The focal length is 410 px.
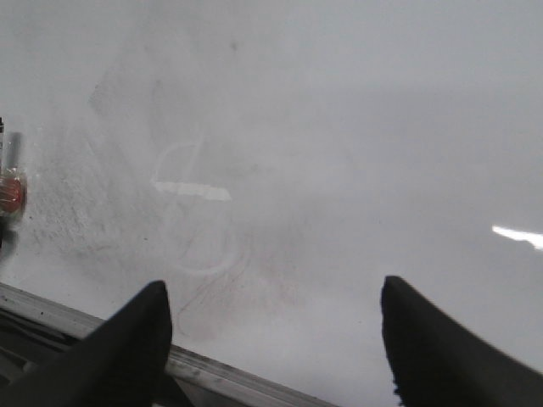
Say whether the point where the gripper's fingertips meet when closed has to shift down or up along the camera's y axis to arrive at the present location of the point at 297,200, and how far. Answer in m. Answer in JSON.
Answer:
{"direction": "up", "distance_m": 0.028}

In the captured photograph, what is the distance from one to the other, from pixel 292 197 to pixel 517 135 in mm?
122

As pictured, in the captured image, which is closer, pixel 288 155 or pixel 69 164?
pixel 288 155

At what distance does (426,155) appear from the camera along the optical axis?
222 millimetres

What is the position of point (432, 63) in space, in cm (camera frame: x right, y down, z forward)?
(8.3, -6.9, 22.0)

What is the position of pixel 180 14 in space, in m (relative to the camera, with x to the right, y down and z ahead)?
(-0.063, -0.120, 0.280)

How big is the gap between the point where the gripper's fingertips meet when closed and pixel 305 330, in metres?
0.150

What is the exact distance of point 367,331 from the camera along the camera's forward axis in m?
0.242

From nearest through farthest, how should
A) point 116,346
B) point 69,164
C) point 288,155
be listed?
point 116,346 < point 288,155 < point 69,164

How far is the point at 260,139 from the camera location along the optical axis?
10.25 inches

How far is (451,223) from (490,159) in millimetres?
37

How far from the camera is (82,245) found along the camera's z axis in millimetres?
322

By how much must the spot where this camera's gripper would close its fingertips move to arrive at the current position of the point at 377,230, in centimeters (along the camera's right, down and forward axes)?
(5.8, -1.2, 11.7)

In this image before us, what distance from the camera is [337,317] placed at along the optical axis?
24.8 cm

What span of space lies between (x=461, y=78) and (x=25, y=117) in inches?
12.75

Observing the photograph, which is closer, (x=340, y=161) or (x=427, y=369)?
(x=427, y=369)

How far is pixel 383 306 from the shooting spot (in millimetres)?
110

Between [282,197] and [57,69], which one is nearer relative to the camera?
[282,197]

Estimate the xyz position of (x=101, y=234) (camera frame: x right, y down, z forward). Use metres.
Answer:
(-0.131, 0.030, 0.315)

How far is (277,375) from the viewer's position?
0.270 m

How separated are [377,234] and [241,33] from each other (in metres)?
0.150

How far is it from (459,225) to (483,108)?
6.1cm

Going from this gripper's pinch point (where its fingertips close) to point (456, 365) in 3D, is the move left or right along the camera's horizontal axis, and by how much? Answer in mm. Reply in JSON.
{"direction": "right", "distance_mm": 31}

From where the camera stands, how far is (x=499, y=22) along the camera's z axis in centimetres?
20.7

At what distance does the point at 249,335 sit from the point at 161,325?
177 millimetres

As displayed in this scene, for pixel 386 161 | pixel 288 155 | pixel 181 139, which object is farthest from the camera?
pixel 181 139

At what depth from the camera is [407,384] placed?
0.313ft
